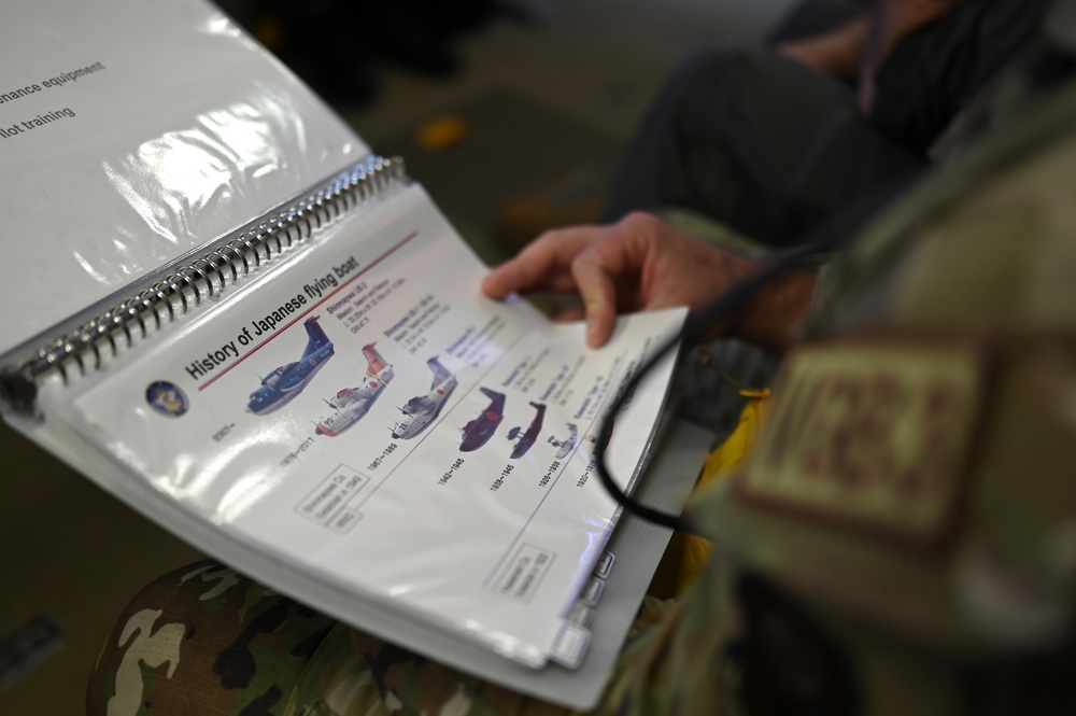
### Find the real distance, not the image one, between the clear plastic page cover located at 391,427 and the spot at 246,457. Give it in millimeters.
Roughly 64 millimeters in a straight line.

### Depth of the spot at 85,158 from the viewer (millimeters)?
That's 398 millimeters.

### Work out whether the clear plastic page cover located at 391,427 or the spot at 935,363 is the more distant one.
That would be the clear plastic page cover located at 391,427.

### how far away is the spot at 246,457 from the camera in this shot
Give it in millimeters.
355 millimeters.

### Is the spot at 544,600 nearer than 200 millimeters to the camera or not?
no

